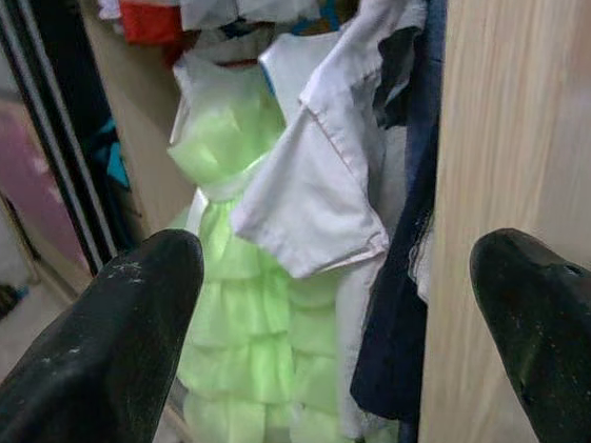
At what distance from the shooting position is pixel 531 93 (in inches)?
6.00

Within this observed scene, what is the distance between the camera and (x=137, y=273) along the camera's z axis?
0.244ft

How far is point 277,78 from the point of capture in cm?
51.3

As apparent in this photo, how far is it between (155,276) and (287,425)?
2.155ft

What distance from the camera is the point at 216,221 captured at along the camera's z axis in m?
0.634

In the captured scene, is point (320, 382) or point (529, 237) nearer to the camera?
point (529, 237)

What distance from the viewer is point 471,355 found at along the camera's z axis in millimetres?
221

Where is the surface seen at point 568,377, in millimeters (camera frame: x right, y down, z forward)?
(43, 25, 65)

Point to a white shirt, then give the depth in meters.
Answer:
(321, 185), 0.429 meters

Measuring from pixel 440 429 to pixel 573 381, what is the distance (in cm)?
22.9

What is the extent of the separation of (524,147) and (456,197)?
3.7 cm

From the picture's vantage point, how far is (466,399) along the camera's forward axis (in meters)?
0.236

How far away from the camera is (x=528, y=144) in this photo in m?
0.160

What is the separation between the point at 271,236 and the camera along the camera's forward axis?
1.513ft

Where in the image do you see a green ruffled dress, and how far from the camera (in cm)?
[236,322], 62.8 cm

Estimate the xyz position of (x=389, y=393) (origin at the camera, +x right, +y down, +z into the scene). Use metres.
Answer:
(0.071, 0.131, 0.321)

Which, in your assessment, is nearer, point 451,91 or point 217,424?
point 451,91

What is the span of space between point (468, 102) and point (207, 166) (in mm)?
487

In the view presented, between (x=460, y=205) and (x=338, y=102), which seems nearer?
(x=460, y=205)
